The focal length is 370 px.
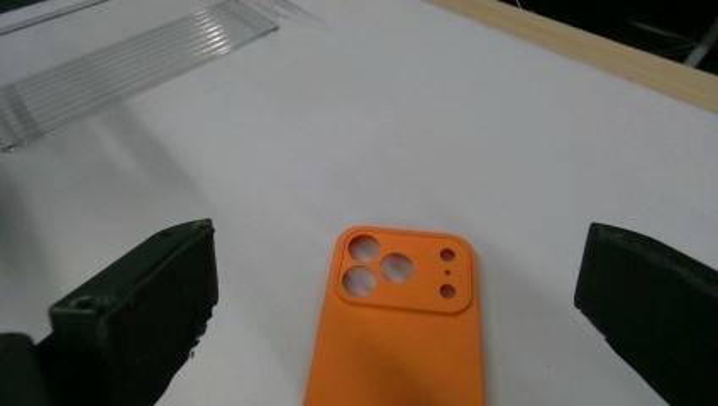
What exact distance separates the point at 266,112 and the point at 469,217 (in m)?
0.174

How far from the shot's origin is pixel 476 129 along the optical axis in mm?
263

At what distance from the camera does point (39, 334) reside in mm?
188

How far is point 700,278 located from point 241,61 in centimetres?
34.6

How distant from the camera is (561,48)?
36.0 cm

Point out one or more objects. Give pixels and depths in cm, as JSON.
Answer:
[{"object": "case", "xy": [398, 323], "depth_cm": 17.0}]

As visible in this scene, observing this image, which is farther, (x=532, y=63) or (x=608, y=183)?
(x=532, y=63)

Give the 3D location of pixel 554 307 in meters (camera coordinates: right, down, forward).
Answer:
(0.097, 0.052, 0.181)

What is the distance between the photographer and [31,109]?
11.83 inches

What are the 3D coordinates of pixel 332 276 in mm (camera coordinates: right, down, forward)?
(-13, 37, 186)

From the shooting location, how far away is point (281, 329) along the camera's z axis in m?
0.182

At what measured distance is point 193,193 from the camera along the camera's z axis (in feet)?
0.786

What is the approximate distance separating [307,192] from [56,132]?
0.704 feet

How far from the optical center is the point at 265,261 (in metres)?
0.206

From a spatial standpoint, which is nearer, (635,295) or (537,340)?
(635,295)

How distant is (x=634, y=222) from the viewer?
8.20 inches

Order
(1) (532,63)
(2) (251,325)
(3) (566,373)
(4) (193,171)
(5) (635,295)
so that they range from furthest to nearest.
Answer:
(1) (532,63), (4) (193,171), (2) (251,325), (3) (566,373), (5) (635,295)

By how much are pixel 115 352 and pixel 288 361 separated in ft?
0.424
